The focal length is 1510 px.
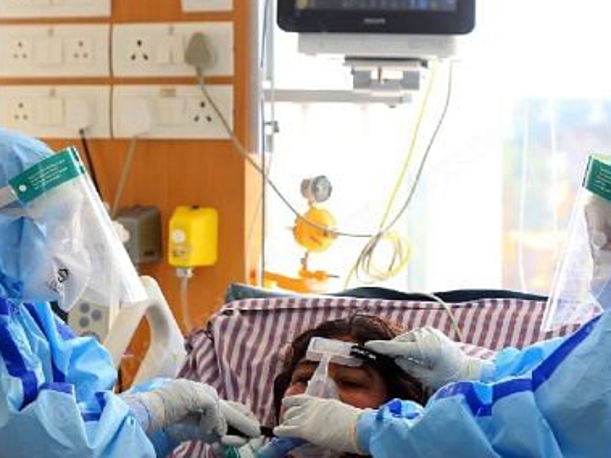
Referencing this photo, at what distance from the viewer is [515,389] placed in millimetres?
2234

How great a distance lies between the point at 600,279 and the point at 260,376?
0.87 meters

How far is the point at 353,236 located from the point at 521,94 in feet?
2.10

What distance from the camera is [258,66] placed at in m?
3.95

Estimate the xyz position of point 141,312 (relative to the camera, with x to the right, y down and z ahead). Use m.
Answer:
(-0.33, 0.17, 3.04)

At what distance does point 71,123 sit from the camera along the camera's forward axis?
401cm

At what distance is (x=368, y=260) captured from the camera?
13.0 ft

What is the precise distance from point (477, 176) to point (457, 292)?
3.61 feet

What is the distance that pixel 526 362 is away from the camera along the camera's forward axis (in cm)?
258

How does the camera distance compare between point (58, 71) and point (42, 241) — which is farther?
point (58, 71)

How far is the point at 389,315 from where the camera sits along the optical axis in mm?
3039

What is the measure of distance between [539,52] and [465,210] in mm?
500

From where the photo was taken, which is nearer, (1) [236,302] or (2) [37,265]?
(2) [37,265]

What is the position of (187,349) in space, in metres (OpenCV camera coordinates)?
(-0.24, 0.25, 3.10)

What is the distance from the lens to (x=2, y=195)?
2355 mm

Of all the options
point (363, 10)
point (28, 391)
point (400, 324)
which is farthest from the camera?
point (363, 10)

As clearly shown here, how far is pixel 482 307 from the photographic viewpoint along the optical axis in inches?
120

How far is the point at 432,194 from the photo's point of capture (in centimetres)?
428

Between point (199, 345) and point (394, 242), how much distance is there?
1.05 m

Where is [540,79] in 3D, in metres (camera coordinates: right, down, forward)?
(0.64, -0.40, 4.08)

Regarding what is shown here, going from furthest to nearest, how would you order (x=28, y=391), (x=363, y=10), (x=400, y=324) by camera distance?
(x=363, y=10)
(x=400, y=324)
(x=28, y=391)

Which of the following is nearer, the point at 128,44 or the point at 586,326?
the point at 586,326

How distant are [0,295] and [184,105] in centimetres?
161
